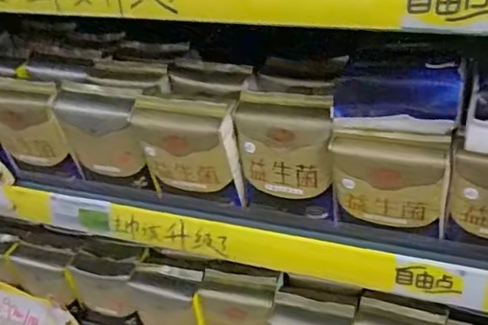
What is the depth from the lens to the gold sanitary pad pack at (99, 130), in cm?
51.3
